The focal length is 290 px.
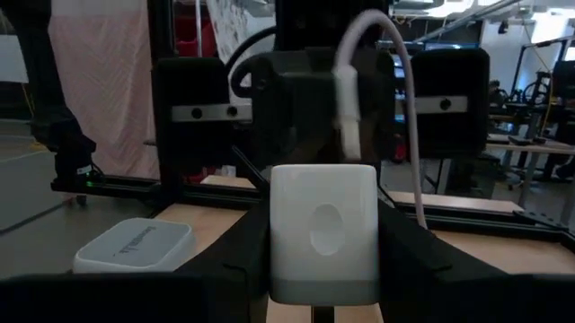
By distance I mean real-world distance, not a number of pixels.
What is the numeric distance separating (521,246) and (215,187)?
584 millimetres

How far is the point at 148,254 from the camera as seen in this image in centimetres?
18.2

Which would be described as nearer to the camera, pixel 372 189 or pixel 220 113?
pixel 372 189

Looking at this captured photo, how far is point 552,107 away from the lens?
3.089 meters

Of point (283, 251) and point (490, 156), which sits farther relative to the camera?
point (490, 156)

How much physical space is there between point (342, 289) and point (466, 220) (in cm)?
56.4

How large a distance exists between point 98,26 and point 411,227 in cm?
251.4

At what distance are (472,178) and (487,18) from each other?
3101mm

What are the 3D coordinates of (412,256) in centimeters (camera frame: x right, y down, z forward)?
(2.8, 2.2, 6.5)

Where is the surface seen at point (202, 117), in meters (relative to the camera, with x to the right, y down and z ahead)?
(-0.050, -0.025, 0.165)

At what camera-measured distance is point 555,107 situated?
10.119 ft

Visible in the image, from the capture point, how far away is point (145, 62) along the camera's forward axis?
1.986m

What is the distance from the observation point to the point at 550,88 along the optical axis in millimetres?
3127

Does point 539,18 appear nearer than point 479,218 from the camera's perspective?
No

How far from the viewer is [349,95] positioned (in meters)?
0.091

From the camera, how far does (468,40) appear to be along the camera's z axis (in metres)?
4.614

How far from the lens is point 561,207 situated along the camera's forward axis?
2801 millimetres
